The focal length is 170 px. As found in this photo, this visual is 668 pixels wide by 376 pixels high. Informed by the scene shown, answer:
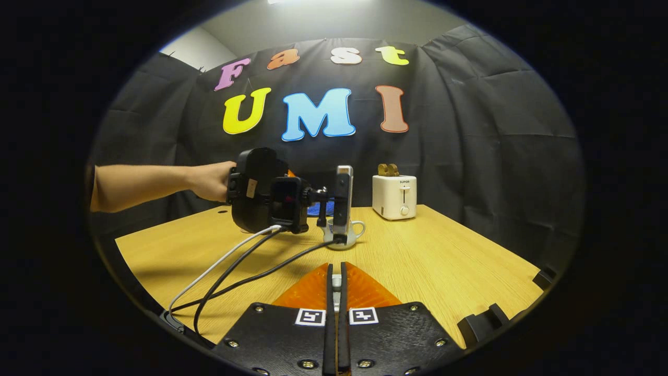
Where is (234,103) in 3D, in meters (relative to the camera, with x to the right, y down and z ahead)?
(-0.588, -0.585, 0.710)

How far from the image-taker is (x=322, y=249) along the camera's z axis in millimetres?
359

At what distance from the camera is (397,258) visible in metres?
0.292

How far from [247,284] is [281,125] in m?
0.758

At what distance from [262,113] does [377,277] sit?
2.960 feet

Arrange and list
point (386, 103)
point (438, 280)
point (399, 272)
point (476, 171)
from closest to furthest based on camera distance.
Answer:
point (438, 280) → point (399, 272) → point (476, 171) → point (386, 103)

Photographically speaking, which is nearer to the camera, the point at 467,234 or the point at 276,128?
the point at 467,234

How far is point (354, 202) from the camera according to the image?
767 millimetres

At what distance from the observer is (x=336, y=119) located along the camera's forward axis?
719 millimetres

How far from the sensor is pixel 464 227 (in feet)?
1.261

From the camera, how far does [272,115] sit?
72.1 cm

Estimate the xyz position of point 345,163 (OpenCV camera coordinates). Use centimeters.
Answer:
(4.9, -14.8, 74.3)

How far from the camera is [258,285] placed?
0.697 feet

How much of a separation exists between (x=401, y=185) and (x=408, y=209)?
94mm

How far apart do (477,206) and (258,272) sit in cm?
80.9

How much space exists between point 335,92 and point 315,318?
910 mm

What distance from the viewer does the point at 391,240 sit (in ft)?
1.252

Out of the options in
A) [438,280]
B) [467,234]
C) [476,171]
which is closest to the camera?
[438,280]

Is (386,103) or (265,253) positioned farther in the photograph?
(386,103)

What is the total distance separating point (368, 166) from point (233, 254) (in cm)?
65.3

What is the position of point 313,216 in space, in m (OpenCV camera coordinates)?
(-0.081, 0.106, 0.633)

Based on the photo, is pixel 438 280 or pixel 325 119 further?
pixel 325 119

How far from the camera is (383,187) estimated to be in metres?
0.553
